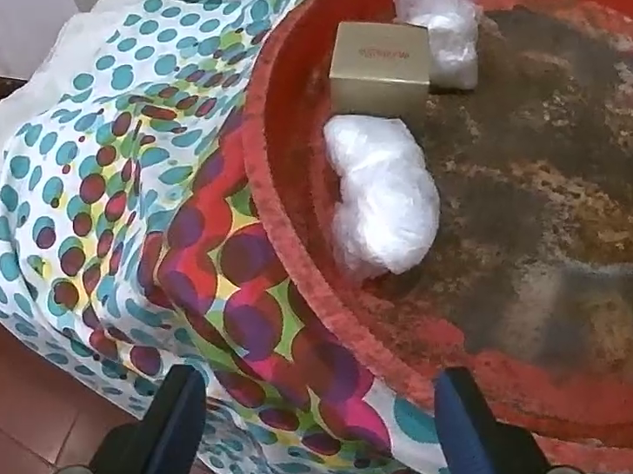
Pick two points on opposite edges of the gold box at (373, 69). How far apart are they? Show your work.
True span ≈ 4.5 cm
Edges: (331, 65), (430, 76)
Span in the image = √((430 - 331)² + (76 - 65)²) = 100 px
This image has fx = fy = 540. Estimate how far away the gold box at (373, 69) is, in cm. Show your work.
Distance = focal length · true span / span in the image = 540 · 4.5 / 100 = 24.3 cm
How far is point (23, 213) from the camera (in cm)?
41.3
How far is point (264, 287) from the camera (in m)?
0.229
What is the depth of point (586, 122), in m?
0.265
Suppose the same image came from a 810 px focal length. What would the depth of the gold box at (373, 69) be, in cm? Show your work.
Distance = focal length · true span / span in the image = 810 · 4.5 / 100 = 36.5 cm
